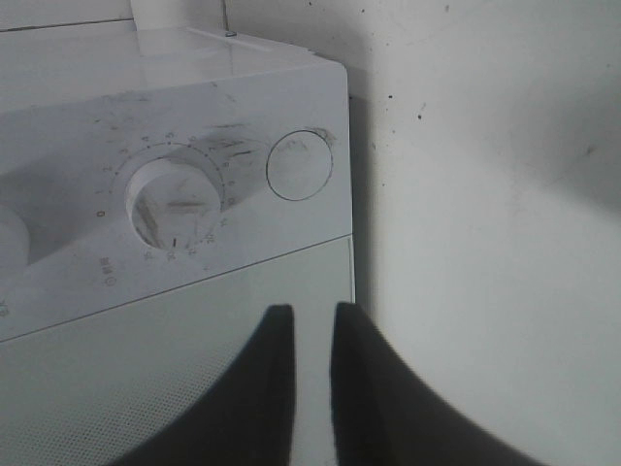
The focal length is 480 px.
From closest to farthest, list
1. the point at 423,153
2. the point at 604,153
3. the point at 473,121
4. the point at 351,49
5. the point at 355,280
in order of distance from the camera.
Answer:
1. the point at 604,153
2. the point at 473,121
3. the point at 423,153
4. the point at 351,49
5. the point at 355,280

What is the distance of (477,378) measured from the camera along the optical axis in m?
0.222

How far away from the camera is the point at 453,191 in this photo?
0.679 ft

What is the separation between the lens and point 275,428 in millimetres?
70

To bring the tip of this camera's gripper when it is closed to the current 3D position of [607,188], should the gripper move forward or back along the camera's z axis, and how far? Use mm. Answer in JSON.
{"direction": "forward", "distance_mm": 22}

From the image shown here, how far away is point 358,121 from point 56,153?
0.150m

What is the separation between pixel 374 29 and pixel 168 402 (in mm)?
216

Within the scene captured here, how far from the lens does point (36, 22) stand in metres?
0.782

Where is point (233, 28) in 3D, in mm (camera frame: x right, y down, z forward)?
(-68, -164, 430)

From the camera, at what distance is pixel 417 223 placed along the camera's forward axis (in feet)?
0.778

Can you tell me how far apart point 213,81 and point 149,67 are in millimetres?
59

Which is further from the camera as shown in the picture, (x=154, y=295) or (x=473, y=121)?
(x=154, y=295)

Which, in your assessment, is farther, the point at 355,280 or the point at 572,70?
the point at 355,280

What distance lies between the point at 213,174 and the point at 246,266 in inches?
2.10

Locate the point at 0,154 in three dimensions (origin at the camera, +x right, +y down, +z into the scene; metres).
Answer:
(-0.115, -0.022, 0.181)

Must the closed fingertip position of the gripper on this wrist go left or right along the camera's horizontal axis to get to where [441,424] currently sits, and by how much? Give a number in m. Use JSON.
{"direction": "right", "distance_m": 0.018}

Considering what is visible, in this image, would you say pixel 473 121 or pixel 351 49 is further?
pixel 351 49

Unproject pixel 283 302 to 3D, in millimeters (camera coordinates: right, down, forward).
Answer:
(-14, 48, 265)

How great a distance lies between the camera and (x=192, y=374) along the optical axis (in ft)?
0.841

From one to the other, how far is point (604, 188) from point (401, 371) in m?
0.097

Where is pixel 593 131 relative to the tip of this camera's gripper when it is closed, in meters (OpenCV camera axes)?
(0.082, -0.055, 0.022)

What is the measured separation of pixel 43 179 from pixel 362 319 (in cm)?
14.7

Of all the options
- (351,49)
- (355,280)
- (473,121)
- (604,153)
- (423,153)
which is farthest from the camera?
(355,280)

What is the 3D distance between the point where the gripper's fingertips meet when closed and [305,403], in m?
0.199

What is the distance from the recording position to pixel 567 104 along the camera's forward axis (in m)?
0.148

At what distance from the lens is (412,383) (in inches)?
3.20

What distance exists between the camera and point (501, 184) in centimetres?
18.1
